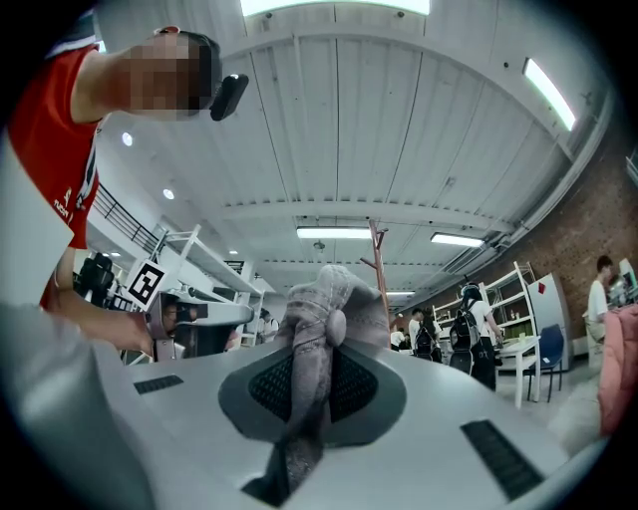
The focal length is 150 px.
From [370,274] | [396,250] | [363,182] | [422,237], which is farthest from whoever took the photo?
[370,274]

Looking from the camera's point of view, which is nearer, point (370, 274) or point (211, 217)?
point (211, 217)

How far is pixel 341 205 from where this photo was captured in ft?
6.70

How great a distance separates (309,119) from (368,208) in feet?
4.41

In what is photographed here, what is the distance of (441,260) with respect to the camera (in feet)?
10.73

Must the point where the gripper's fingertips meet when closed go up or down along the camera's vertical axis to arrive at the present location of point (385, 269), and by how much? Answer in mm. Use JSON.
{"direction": "down", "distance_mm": 326}

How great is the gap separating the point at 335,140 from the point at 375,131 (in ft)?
1.40

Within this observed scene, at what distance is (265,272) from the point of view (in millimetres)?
4261

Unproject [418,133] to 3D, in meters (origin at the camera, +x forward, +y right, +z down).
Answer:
(1.145, 1.040, -1.283)

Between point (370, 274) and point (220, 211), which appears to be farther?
point (370, 274)

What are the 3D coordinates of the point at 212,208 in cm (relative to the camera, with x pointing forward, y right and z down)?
(223.1, -186.6, -81.7)

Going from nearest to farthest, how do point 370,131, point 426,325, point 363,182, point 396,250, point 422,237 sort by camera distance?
1. point 370,131
2. point 363,182
3. point 426,325
4. point 422,237
5. point 396,250

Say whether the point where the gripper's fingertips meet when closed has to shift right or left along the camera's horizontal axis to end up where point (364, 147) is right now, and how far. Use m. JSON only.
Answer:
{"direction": "right", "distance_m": 0.495}

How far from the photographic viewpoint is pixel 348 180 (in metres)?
1.78

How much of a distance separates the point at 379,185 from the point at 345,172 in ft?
1.61

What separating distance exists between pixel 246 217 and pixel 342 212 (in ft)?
4.81

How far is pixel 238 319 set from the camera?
0.18 meters

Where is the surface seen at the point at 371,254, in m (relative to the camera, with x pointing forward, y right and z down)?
(3.248, 1.160, -0.017)

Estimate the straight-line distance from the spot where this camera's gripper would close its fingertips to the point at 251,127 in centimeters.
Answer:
193.0

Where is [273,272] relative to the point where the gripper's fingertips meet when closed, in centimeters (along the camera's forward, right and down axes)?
(414.8, -133.7, 45.0)

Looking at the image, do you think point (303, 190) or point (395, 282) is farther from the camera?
point (395, 282)

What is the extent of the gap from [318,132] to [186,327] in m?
1.78

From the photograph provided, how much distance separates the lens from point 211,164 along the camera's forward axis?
155.4cm

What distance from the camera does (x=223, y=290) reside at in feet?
15.77

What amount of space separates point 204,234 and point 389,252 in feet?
13.71

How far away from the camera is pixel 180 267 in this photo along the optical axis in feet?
3.43

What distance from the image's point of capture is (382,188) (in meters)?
1.82
